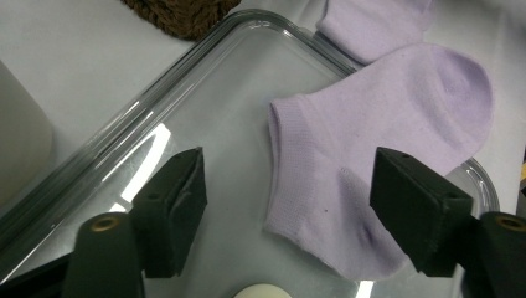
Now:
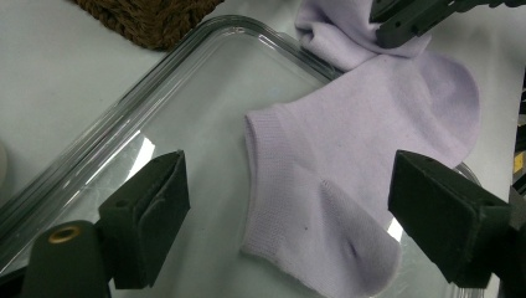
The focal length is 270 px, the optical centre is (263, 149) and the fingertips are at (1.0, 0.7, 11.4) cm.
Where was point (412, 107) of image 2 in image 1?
[426, 102]
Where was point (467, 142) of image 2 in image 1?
[478, 138]
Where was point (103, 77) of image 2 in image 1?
[136, 63]
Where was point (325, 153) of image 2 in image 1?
[344, 142]
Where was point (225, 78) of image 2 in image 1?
[249, 69]
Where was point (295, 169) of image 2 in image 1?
[316, 156]
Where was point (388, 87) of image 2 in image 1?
[404, 82]
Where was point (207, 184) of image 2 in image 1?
[232, 167]
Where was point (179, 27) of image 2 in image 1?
[207, 19]
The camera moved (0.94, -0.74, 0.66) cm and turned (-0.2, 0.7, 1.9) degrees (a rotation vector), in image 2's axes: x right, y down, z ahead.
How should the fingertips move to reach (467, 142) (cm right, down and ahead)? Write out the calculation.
In image 1: (478, 138)
Lens distortion: small
Without the rotation = (478, 138) rotated by (0.2, -0.7, -1.9) degrees = (472, 130)
Parallax in y = 130 - 142 = -12 px
Pixels from centre = 130 - 149 = -19 px
Depth = (focal length * move down - pixels from centre * move ahead) / parallax = (270 * (-0.74) - (-19) * 0.66) / (-12) = (-199.8 - (-12.54)) / (-12) = -187.26 / (-12) = 15.6 cm
Right of the camera = (x - centre x) * depth / focal length = (467 - 263) * 15.6 / 270 = 11.8 cm
Down from the camera = (y - centre y) * depth / focal length = (142 - 149) * 15.6 / 270 = -0.4 cm
Offset = (right, down, depth) - fingertips = (11.8, -0.4, 15.6) - (1.0, 0.7, 11.4) = (10.8, -1.1, 4.2) cm
Between the fingers? no
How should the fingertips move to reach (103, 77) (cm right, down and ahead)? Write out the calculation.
In image 1: (136, 63)
Lens distortion: small
Without the rotation = (136, 63) rotated by (0.2, -0.7, -1.9) degrees = (129, 66)
Parallax in x = 129 - 103 = 26 px
Pixels from centre = 129 - 263 = -134 px
Depth = (focal length * move right - pixels from centre * move ahead) / parallax = (270 * 0.94 - (-134) * 0.66) / 26 = (253.8 - (-88.44)) / 26 = 342.24 / 26 = 13.2 cm
Right of the camera = (x - centre x) * depth / focal length = (103 - 263) * 13.2 / 270 = -7.8 cm
Down from the camera = (y - centre y) * depth / focal length = (77 - 149) * 13.2 / 270 = -3.5 cm
Offset = (right, down, depth) - fingertips = (-7.8, -3.5, 13.2) - (1.0, 0.7, 11.4) = (-8.8, -4.2, 1.8) cm
Between the fingers? no
